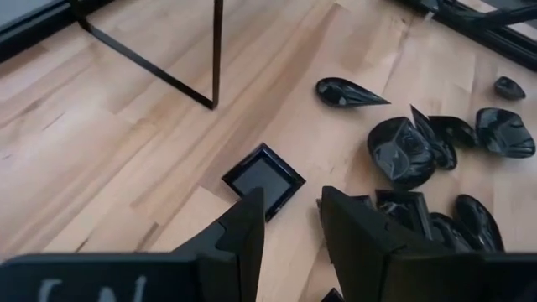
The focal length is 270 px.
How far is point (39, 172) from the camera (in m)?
0.24
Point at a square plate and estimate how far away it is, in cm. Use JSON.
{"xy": [264, 175], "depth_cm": 28.3}
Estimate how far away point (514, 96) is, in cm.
45.5
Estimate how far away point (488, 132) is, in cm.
38.2
